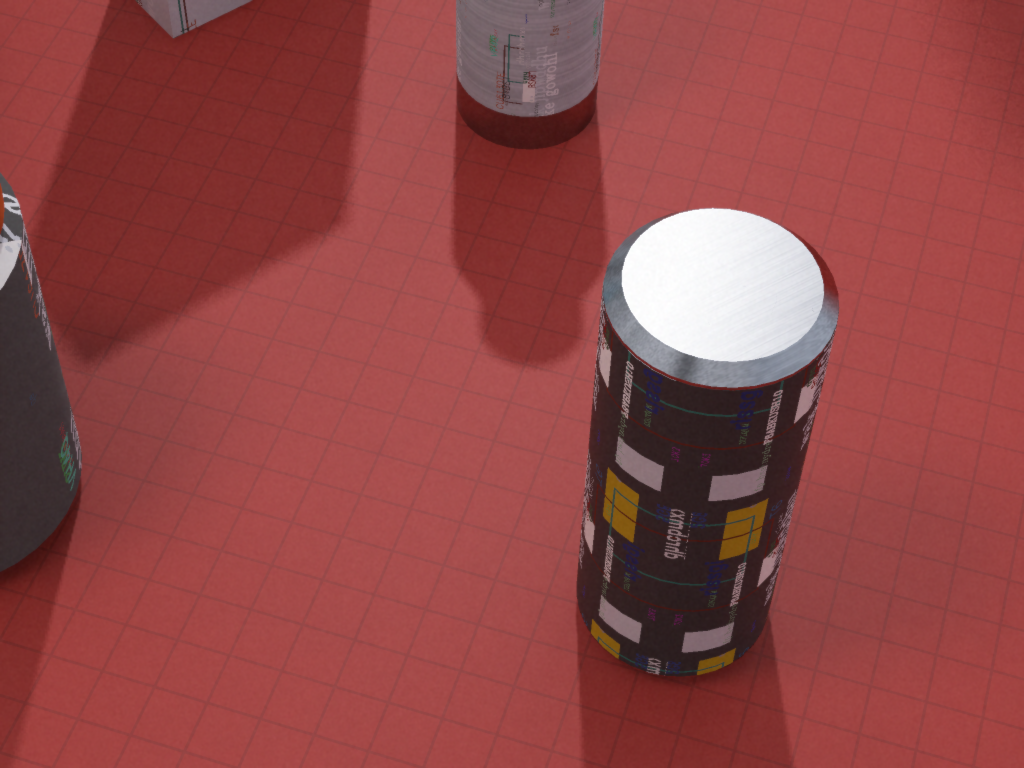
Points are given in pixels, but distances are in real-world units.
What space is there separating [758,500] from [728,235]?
0.211ft

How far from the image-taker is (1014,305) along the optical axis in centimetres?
61.2

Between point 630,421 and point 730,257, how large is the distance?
0.143 feet

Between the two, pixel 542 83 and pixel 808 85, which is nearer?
pixel 542 83

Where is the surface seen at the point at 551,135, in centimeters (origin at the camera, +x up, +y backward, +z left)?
(8.2, -64.7, -1.3)

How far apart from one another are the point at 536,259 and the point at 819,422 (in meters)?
0.104

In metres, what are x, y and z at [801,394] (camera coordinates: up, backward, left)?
(-0.002, -0.437, -0.064)

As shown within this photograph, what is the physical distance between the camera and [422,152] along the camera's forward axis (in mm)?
648

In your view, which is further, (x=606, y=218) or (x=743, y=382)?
(x=606, y=218)

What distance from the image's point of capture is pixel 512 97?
24.88 inches

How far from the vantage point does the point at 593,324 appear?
0.604 metres

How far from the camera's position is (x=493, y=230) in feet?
2.058

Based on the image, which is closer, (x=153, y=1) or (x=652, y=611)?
(x=652, y=611)

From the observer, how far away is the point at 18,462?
1.685 ft

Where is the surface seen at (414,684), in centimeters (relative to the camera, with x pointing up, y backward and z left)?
(-8.0, -52.5, 2.6)

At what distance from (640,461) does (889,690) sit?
120 mm

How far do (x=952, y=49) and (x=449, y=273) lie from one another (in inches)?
8.00

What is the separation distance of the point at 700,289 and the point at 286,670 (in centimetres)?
16.8

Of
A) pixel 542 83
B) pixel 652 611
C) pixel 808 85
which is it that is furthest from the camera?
pixel 808 85

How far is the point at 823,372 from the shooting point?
44.4 cm

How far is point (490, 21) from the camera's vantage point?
24.04 inches

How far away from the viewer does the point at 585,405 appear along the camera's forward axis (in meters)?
0.585

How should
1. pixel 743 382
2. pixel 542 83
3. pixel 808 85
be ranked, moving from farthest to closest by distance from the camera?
pixel 808 85
pixel 542 83
pixel 743 382
